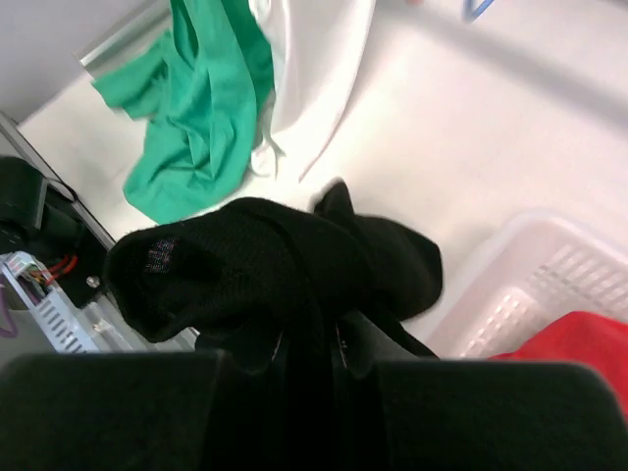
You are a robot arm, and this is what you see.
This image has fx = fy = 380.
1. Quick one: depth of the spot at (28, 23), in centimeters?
~56.6 cm.
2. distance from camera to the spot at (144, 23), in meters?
~0.603 m.
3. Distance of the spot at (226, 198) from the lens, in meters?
~0.489 m.
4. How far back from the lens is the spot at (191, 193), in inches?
~18.4 in.
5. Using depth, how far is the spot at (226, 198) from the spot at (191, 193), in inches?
~1.7 in.
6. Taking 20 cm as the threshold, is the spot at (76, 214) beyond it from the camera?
Yes.
